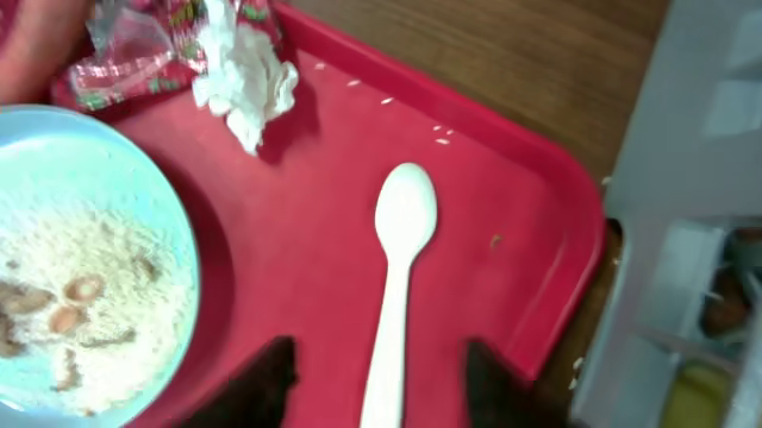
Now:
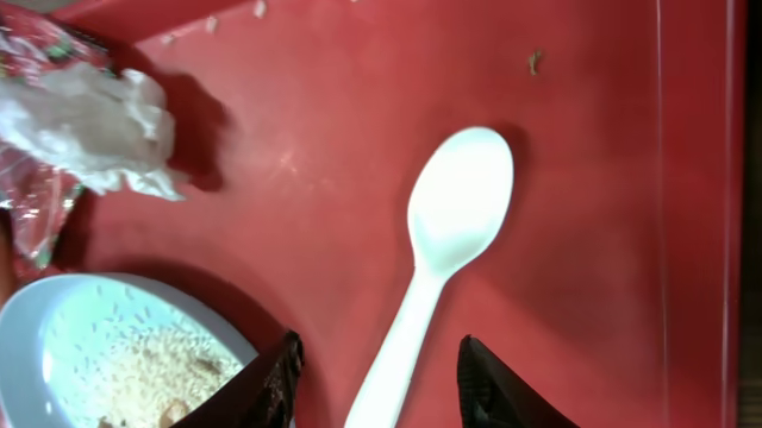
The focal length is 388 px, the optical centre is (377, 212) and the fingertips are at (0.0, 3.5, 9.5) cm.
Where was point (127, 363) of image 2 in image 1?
[75, 222]
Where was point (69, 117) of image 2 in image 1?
[243, 62]
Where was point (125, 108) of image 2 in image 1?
[275, 84]
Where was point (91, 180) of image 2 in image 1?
[211, 99]
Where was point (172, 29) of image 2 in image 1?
[326, 62]
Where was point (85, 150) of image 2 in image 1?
[243, 90]
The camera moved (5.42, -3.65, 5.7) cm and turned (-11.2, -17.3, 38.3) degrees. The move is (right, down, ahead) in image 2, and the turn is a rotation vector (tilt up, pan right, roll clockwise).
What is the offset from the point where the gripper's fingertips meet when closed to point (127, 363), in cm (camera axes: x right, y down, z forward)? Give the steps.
In image 1: (75, 222)
Lens distortion: small
Corrected for the turn = (75, 222) rotated by (11.2, 17.3, -38.3) degrees = (264, 275)
Shift in x = 264 - 127 = 137 px
Pixels from centre = 264 - 377 = -113 px
Depth = (focal length * move right - pixels from centre * move ahead) / shift = (388 * 5.42 - (-113) * 5.7) / 137 = (2102.96 - (-644.1)) / 137 = 2747.06 / 137 = 20.1 cm
Right of the camera: about -13.1 cm
Down from the camera: about 7.9 cm
Offset = (right, down, depth) - fingertips = (-13.1, 7.9, 20.1) - (0.0, 3.5, 9.5) = (-13.1, 4.4, 10.6) cm
Would the fingertips close on that exact spot? no
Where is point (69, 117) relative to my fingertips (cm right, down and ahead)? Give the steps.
In image 1: (243, 62)
Lens distortion: small
Corrected for the turn = (243, 62) rotated by (11.2, 17.3, -38.3) degrees = (267, 71)
Shift in x = 267 - 69 = 198 px
Pixels from centre = 267 - 377 = -110 px
Depth = (focal length * move right - pixels from centre * move ahead) / shift = (388 * 5.42 - (-110) * 5.7) / 198 = (2102.96 - (-627)) / 198 = 2729.96 / 198 = 13.8 cm
Right of the camera: about -11.1 cm
Down from the camera: about -3.5 cm
Offset = (right, down, depth) - fingertips = (-11.1, -3.5, 13.8) - (0.0, 3.5, 9.5) = (-11.1, -7.0, 4.3) cm
Would the fingertips close on that exact spot? no
